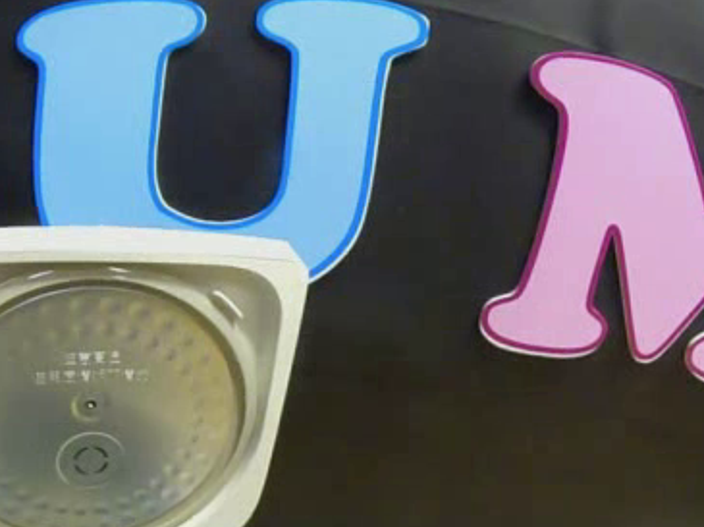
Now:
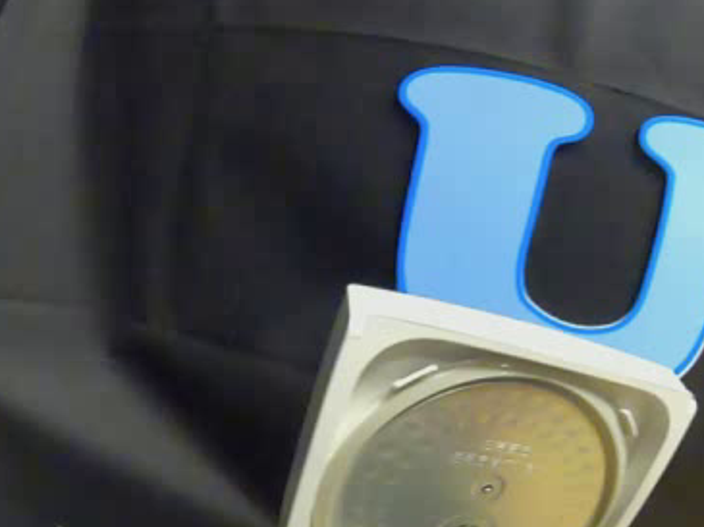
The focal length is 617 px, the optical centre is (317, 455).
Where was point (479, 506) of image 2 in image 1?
[90, 425]
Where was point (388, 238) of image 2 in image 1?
[26, 180]
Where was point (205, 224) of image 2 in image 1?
out of view
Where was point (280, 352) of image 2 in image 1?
out of view
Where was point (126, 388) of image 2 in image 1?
out of view
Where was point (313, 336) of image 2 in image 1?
out of view
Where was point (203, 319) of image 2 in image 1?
out of view
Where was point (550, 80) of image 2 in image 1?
out of view
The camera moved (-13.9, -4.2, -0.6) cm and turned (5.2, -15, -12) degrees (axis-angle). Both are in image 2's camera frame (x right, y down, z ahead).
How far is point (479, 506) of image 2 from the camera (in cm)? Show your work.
Match in image 1: (90, 425)
Lens distortion: too large to triangulate
Depth ≈ 38.2 cm
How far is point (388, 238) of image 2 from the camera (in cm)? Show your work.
Match in image 1: (26, 180)
Lens distortion: too large to triangulate
Depth ≈ 53.3 cm
